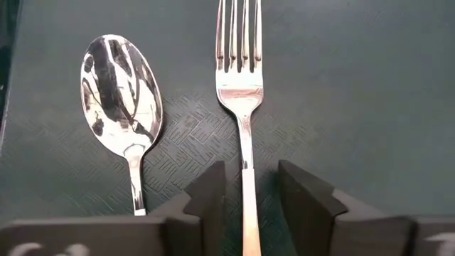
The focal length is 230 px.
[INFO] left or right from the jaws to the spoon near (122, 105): Left
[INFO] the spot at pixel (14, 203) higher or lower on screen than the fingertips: Lower
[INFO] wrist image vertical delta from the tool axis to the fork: Up by 4 centimeters
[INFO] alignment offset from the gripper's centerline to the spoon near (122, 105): Left by 6 centimeters and up by 3 centimeters
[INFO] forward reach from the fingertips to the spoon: 1 centimeter
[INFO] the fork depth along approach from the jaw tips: 3 centimeters
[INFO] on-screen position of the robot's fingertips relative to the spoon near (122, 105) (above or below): Below
